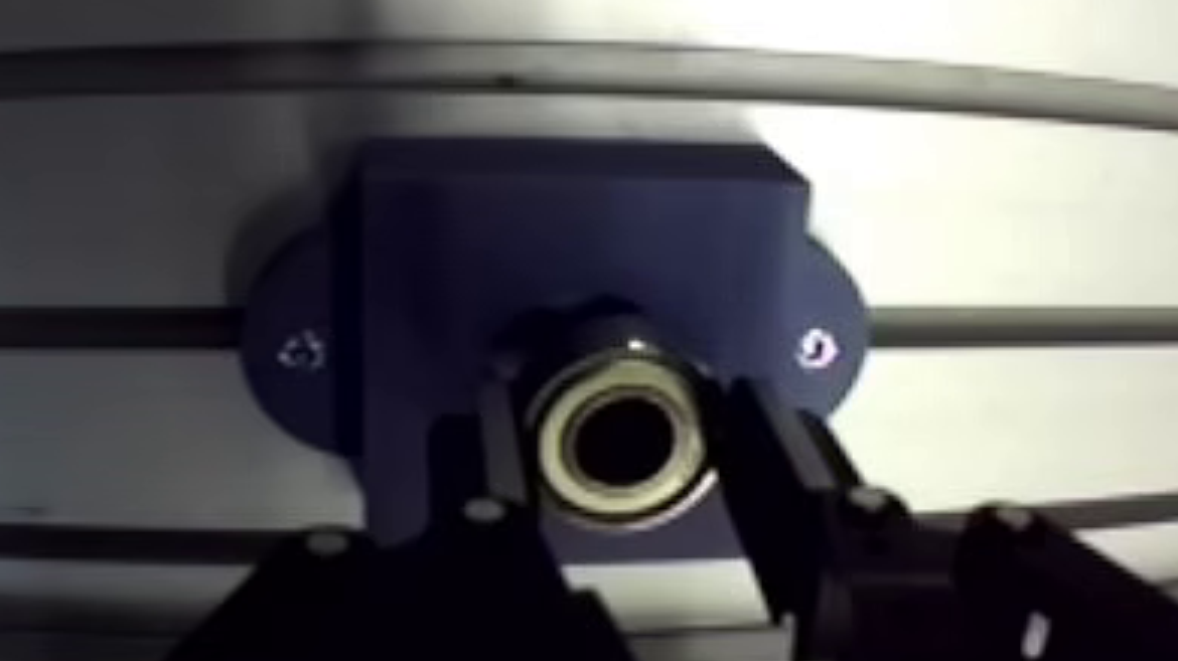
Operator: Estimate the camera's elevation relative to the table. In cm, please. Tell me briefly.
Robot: It's 19.9 centimeters up.
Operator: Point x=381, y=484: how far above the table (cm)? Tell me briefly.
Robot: It's 2.7 centimeters up.
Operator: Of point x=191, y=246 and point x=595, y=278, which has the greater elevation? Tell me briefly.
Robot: It's point x=595, y=278.
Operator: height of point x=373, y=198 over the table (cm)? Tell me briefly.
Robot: It's 2.3 centimeters up.
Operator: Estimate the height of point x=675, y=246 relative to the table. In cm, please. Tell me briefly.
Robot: It's 2.5 centimeters up.
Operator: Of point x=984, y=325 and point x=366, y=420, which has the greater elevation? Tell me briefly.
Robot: It's point x=366, y=420.
